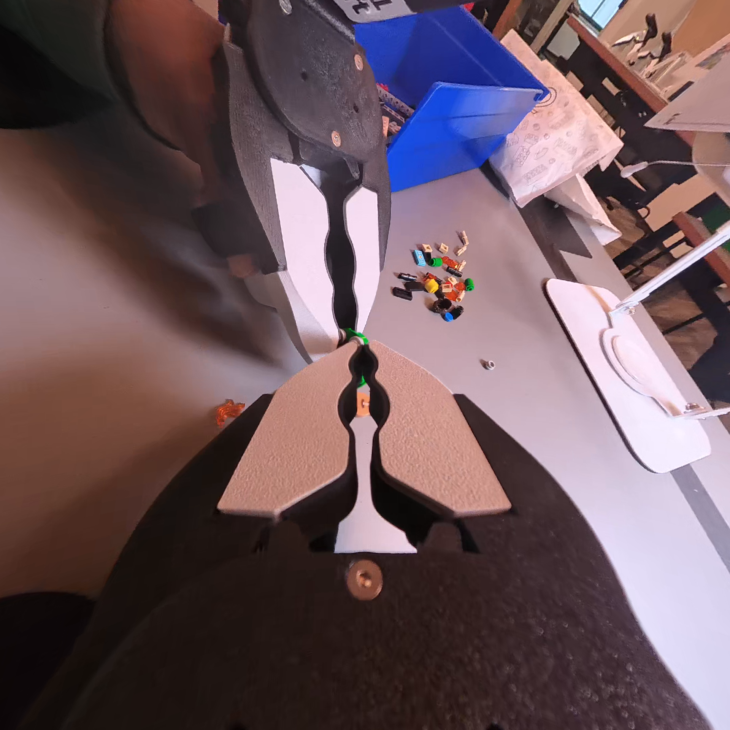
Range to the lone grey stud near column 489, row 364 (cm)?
25.1 cm, roughly.

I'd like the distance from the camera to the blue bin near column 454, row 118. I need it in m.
The camera is 0.263 m from the blue bin near column 454, row 118.

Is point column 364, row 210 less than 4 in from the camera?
No

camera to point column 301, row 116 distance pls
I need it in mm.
Roughly 119 mm.

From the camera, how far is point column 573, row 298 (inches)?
The camera is 14.5 in from point column 573, row 298.

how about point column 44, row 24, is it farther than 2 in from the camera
Yes

